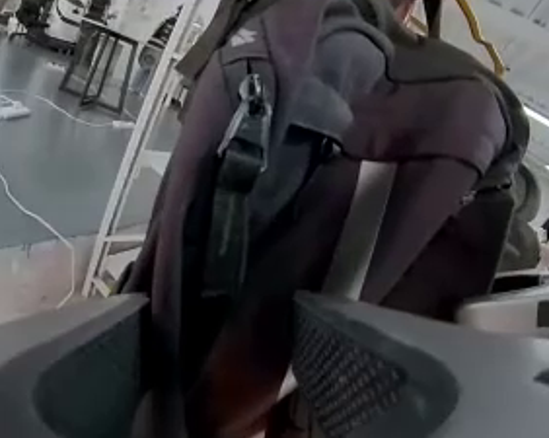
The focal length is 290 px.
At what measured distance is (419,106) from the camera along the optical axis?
172mm

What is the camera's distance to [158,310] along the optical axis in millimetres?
89

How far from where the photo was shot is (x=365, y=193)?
5.79 inches

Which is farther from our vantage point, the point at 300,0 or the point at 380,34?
the point at 380,34

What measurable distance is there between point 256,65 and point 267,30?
0.017 m

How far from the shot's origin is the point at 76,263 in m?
0.992

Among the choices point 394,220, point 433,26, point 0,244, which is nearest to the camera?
point 394,220

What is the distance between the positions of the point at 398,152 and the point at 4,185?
1386mm

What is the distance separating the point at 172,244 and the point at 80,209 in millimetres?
1289

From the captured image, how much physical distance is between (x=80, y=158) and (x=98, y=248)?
0.766 m

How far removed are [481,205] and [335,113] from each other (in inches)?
6.06

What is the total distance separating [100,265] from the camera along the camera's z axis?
1.049 m

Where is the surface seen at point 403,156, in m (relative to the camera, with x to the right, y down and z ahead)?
(0.078, -0.035, 0.170)

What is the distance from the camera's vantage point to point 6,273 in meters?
0.746

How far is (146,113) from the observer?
0.810m

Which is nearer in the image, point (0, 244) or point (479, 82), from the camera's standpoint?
point (479, 82)

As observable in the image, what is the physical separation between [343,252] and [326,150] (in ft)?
0.162

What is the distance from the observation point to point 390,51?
12.6cm

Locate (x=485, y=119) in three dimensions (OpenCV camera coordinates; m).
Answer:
(0.141, -0.057, 0.170)

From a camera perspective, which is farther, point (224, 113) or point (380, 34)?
point (380, 34)

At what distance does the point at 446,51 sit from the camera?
0.183 m

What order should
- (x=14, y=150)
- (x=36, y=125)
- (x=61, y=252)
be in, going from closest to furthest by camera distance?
(x=61, y=252)
(x=14, y=150)
(x=36, y=125)

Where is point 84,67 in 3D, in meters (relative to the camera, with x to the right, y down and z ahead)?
(-2.159, -1.689, 2.593)
